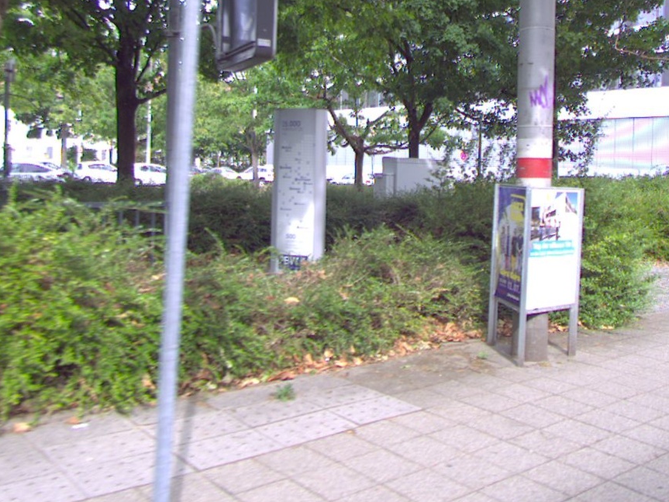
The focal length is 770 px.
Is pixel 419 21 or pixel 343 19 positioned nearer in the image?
pixel 343 19

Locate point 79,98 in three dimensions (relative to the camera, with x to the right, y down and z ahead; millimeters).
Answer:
(-8803, -5088, 26536)

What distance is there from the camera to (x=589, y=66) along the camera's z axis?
90.0 feet

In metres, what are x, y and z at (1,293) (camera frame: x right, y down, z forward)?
(-1.74, 0.21, 4.12)

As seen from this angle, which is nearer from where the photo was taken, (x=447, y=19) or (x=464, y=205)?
(x=464, y=205)

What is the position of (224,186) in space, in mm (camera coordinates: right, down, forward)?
(-1896, -1088, 13317)

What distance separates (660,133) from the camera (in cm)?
4538

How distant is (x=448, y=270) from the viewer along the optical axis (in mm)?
6559

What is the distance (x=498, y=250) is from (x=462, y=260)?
3.45 ft

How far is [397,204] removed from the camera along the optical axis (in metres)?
13.6

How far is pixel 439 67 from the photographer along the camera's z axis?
1929 centimetres

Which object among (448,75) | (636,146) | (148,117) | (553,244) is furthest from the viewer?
(148,117)

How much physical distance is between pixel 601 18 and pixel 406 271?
22255 millimetres

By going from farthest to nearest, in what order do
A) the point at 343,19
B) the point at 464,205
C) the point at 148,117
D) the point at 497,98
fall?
the point at 148,117
the point at 497,98
the point at 343,19
the point at 464,205

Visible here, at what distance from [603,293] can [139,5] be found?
37.0ft

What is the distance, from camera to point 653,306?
8501mm

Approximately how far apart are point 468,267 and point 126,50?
11467 millimetres

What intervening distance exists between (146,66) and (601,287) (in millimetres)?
11473

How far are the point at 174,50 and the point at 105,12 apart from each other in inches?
323

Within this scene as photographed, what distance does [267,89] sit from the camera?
34.1 metres

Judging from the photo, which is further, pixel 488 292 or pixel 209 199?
pixel 209 199

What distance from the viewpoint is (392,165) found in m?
17.4

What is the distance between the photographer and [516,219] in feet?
18.9
